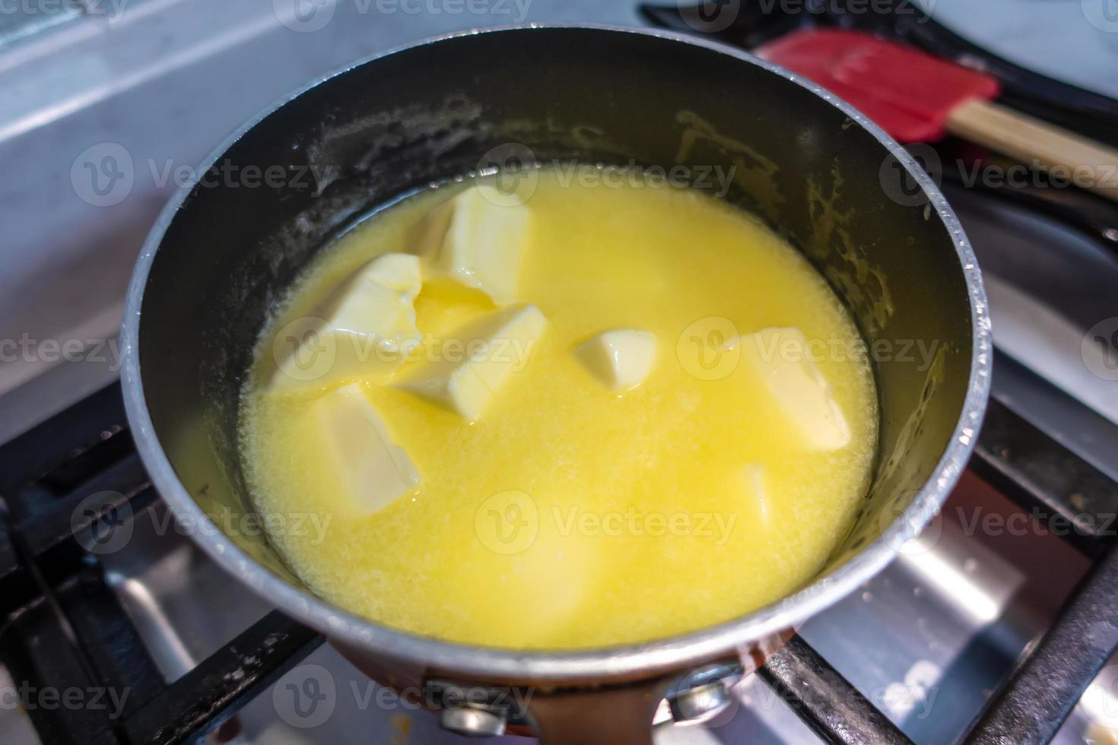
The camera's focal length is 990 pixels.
- depth from camera for the saucepan rim
- around 167 mm
- Estimate depth: the spot at pixel 359,449.
- around 247 mm
- In this picture, how far from the camera is the spot at pixel 978,332?
- around 207 mm
- Determine whether the spot at pixel 598,534 is located at a distance greater than 100 mm from the camera.
- yes
- Quick one: depth of the spot at pixel 1106,587?
- around 223 mm
